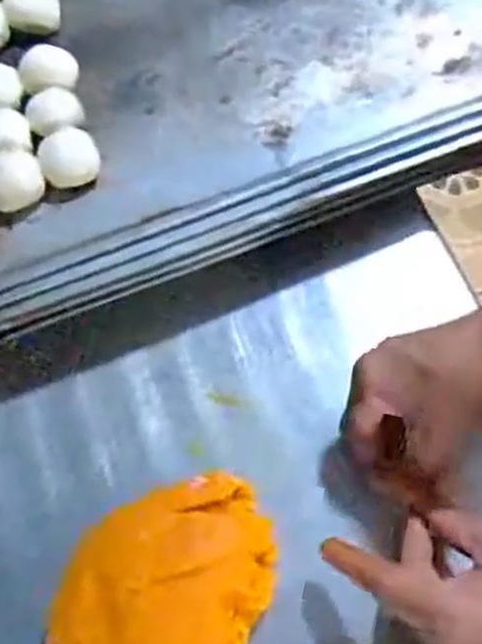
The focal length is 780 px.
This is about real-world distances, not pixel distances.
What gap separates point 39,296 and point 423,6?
1.124 feet

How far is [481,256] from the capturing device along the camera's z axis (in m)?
1.415

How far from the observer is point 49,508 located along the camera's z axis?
0.540 m

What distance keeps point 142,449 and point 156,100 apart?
0.797ft

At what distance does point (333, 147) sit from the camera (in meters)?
0.516

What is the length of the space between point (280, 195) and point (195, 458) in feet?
0.610

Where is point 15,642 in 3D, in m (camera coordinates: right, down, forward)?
(-0.141, 0.199, 0.515)

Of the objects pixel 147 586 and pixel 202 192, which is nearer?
pixel 147 586

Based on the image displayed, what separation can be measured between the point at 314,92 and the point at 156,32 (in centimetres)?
12.8

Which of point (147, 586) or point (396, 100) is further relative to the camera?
point (396, 100)

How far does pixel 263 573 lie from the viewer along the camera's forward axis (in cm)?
49.0

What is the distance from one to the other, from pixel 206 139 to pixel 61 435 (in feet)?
0.745

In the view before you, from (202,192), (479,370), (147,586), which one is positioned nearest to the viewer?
(479,370)

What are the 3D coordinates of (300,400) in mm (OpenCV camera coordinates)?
(41, 53, 536)

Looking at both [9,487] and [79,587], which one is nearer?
[79,587]

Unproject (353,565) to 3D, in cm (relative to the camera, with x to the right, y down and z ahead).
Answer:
(6.4, 13.6, 45.1)

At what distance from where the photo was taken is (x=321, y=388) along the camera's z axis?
53.9 centimetres

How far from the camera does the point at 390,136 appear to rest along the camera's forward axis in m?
0.514

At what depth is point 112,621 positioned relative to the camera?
460mm

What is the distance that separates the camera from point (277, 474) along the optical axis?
20.67 inches

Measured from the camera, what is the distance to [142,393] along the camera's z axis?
1.814ft

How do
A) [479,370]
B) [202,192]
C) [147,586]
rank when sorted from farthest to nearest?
[202,192] > [147,586] > [479,370]

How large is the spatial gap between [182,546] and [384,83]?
0.332 metres
